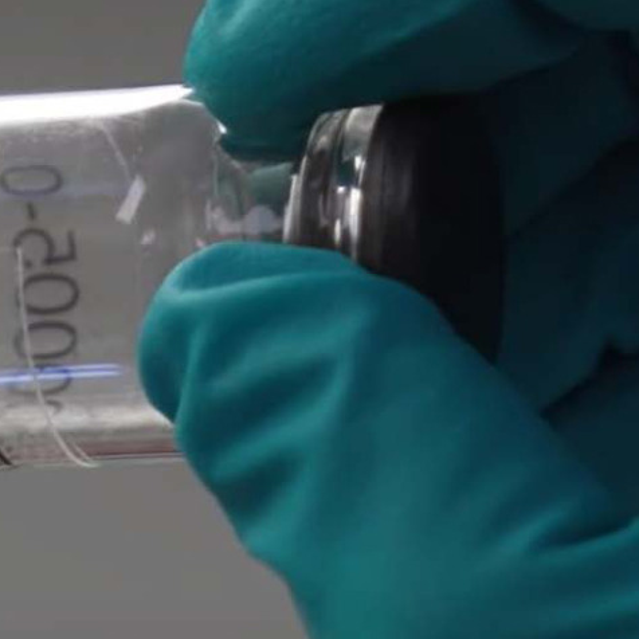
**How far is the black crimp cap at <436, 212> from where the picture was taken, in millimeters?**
154mm

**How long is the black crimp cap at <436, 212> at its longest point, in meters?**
0.017m

